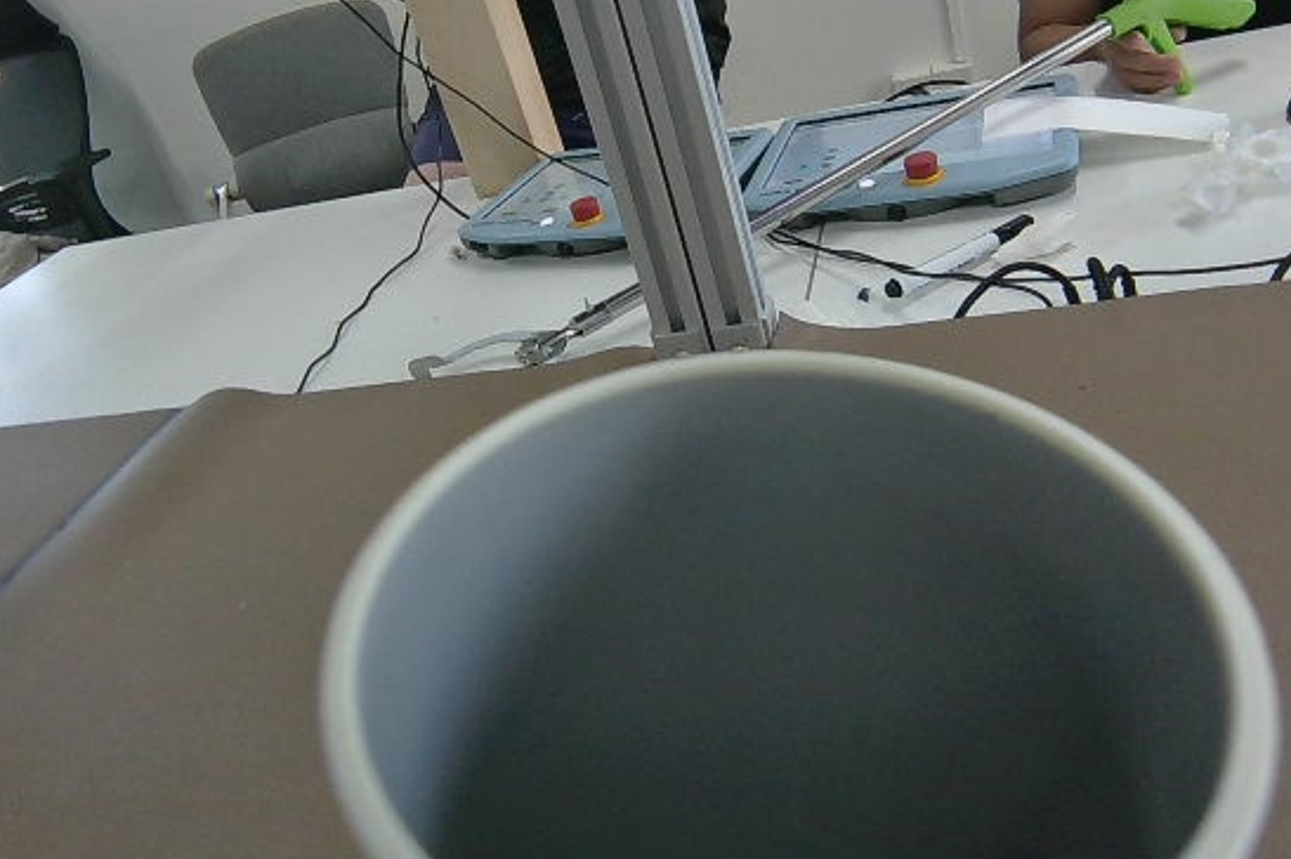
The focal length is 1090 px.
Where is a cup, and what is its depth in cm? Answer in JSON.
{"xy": [763, 605], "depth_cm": 14.4}
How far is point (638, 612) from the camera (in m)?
0.14
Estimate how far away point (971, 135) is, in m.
0.99
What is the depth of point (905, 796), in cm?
15.0
